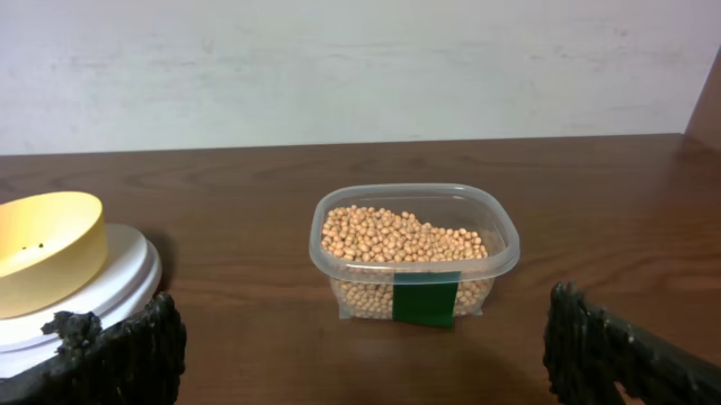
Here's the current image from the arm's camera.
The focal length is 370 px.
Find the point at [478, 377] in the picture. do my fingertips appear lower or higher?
higher
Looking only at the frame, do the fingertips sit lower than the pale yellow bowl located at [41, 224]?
yes
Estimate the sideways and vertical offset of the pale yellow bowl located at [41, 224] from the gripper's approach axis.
left: 0.278 m / down: 0.079 m
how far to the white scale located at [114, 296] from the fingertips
0.268 m
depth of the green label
0.265 m
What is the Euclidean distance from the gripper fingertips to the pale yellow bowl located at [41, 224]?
0.355 m
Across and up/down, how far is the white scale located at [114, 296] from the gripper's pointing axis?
left: 0.190 m / down: 0.113 m
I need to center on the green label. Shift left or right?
right
